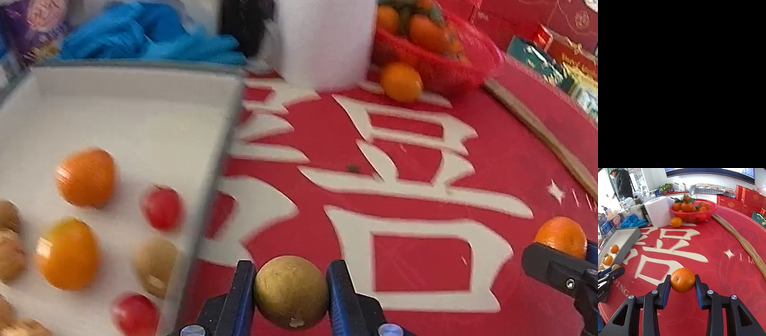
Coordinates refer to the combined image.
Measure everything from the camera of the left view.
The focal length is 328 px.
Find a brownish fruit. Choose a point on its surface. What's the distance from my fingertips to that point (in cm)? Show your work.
Where the fingertips would meet: pixel (289, 273), depth ~ 13.1 cm
Brownish fruit: pixel (291, 292), depth ~ 9.9 cm
Forward = object depth - fingertip depth = 9.9 - 13.1 = -3.2 cm
Right of the fingertips ~ 0.1 cm
Down from the fingertips ~ -0.2 cm
Total distance = sqrt(forward**2 + right**2 + down**2) = sqrt((-3.2)**2 + 0.1**2 + (-0.2)**2) = 3.2 cm
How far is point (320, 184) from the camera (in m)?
0.207
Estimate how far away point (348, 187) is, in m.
0.208
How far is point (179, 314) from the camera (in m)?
0.125
